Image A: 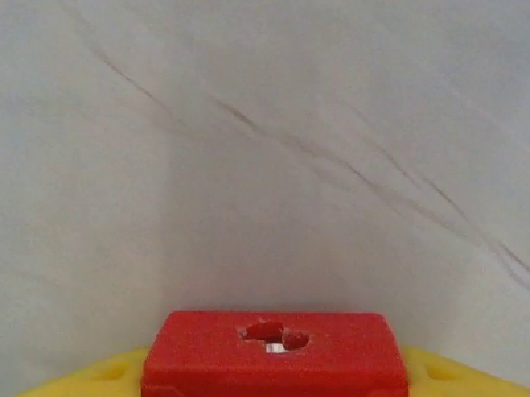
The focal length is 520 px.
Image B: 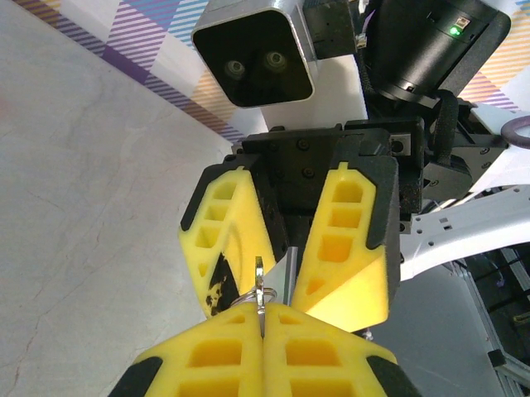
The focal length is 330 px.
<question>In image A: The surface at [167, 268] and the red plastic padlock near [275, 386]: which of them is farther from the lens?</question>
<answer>the surface at [167, 268]</answer>
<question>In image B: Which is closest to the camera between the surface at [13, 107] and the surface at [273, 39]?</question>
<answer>the surface at [273, 39]</answer>
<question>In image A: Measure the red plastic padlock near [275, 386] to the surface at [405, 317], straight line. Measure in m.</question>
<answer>about 0.04 m</answer>
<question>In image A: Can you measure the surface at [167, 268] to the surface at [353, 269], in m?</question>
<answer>about 0.03 m</answer>
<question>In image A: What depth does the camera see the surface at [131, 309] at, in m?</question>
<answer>about 0.10 m</answer>
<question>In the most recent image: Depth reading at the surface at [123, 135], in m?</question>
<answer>about 0.46 m</answer>
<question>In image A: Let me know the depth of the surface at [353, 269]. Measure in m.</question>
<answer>about 0.10 m</answer>
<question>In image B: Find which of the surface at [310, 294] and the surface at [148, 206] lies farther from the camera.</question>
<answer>the surface at [148, 206]</answer>
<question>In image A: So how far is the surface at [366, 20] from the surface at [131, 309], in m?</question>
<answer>about 0.07 m</answer>
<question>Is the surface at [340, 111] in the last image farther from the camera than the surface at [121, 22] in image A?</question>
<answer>yes</answer>
